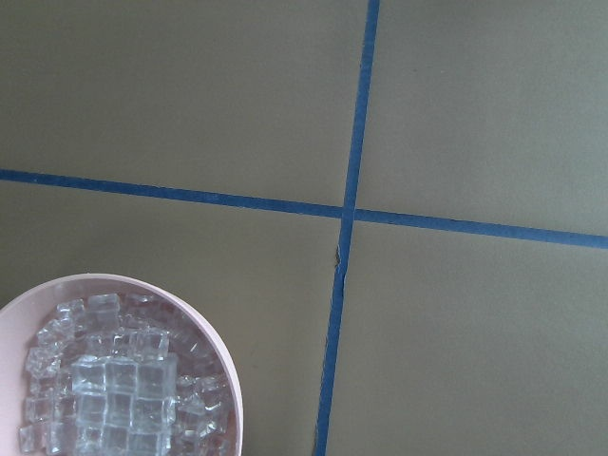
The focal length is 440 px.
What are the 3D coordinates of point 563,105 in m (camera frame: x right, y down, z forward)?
(0.222, -0.103, 0.375)

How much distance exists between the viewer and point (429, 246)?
1.231 feet

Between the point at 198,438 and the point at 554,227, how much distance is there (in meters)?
0.331

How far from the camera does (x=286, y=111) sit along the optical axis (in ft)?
1.293

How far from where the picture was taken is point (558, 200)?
37.0cm

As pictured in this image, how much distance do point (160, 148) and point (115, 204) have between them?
0.065m

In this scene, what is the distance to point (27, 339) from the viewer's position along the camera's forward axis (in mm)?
337

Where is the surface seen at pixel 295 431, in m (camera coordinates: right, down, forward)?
(-0.008, 0.174, 0.372)

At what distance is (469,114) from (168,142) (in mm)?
269

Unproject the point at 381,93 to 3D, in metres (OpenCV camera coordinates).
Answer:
(0.067, -0.118, 0.389)

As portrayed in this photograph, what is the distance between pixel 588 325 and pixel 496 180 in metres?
0.140

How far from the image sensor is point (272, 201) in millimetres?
389

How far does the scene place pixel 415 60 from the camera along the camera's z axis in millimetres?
388

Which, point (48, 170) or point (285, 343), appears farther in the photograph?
point (48, 170)

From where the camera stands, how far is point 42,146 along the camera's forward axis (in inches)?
16.16

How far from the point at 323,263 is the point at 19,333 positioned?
240mm

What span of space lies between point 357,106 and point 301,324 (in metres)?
0.197

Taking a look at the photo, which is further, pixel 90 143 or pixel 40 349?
pixel 90 143

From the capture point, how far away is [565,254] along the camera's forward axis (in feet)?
1.202

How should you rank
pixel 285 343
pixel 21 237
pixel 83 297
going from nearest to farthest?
1. pixel 83 297
2. pixel 285 343
3. pixel 21 237

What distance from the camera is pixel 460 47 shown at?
0.386 metres

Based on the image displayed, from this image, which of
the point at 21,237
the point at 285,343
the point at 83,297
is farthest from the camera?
the point at 21,237

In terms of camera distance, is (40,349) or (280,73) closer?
(40,349)
